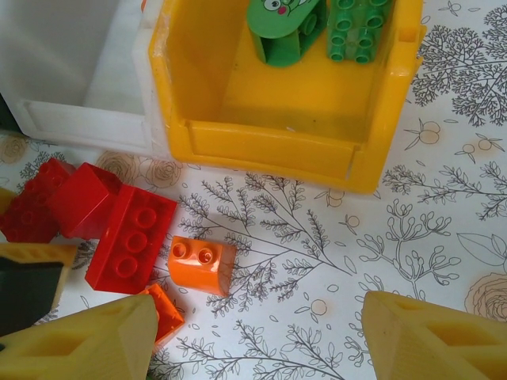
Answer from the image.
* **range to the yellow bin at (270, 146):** 7 inches
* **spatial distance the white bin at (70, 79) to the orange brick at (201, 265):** 7 inches
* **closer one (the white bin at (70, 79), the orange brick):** the orange brick
